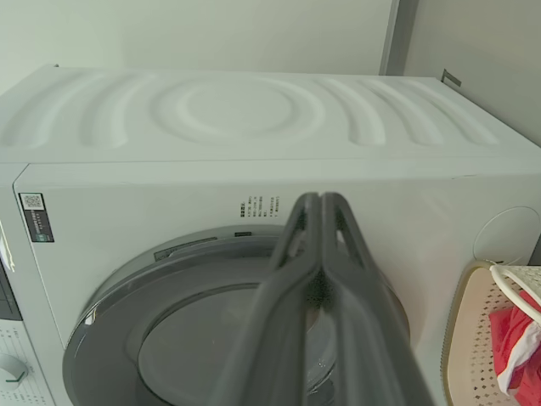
**From the camera, how far is the point at (59, 193)? Reply in plain English.**
It's roughly 42.6 centimeters from the lens.

**Find the depth of the point at (274, 207). Reply in plain English.**
It's about 47.1 centimeters away.

**Tell me the distance between the point at (22, 397) and the point at (274, 207). Reply in plain English.**
Just about 43.3 centimeters.

**i need the depth for the point at (224, 44)
Reply in plain English.**
Its depth is about 95.4 centimeters.

**Say which is nearer to the lens: the point at (22, 397) or the point at (26, 9). Reply in plain English.**
The point at (22, 397) is the nearer one.

**Tell me which of the point at (67, 121) and the point at (527, 339) sits nearer to the lens. Reply in plain English.**
The nearer one is the point at (527, 339).

**Measure how far the point at (59, 193) and the point at (67, 121) are from each other. Reply in plain English.**
Somewhere around 17.0 centimeters.

